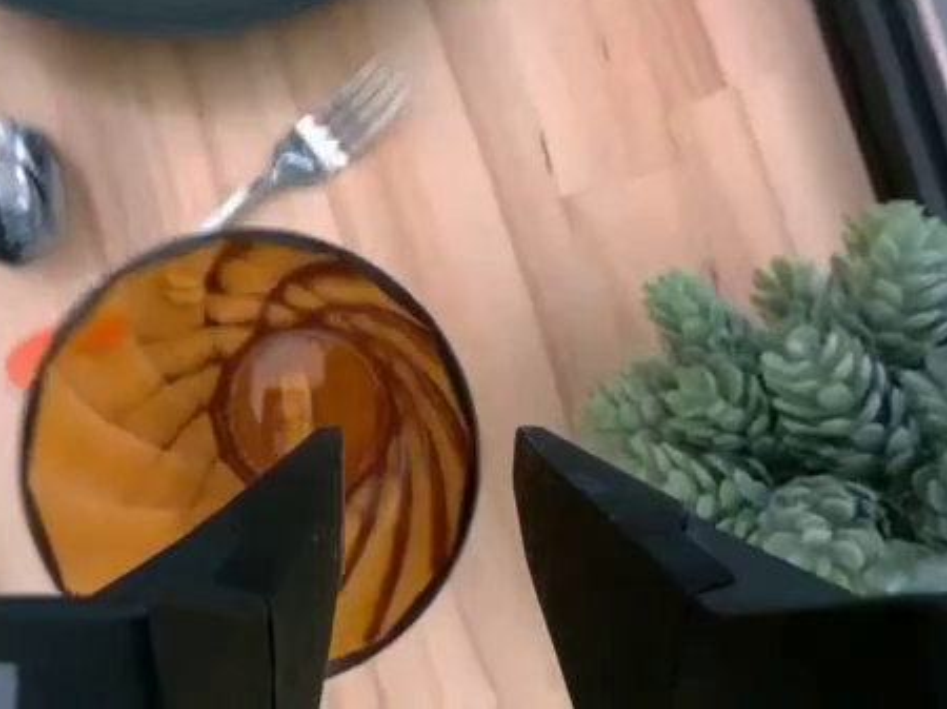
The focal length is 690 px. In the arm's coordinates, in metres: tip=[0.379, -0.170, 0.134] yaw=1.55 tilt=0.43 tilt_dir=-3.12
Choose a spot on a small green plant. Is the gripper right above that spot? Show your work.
Small green plant: at (844, 407)
Going straight down, the gripper lands at: (411, 419)
Gap right in the picture ≈ 0.079 m
Gap up in the picture ≈ 0.008 m
Picture right, in the arm's axes = (cos(yaw), sin(yaw)) = (cos(1.55), sin(1.55)) = (0.021, 1.000)
Picture up, in the arm's axes = (-sin(yaw), cos(yaw)) = (-1.000, 0.021)
Move = gap right · picture right + gap up · picture up = 0.079 · (0.021, 1.000) + 0.008 · (-1.000, 0.021) = (-0.006, 0.079) m
Target = tip + move = (0.379, -0.170) + (-0.006, 0.079) = (0.373, -0.091) m
Length of the move = √((-0.006)² + 0.079²) = 0.079 m
Lined up (within 0.02 m)? 0.079 ≥ 0.02, so no
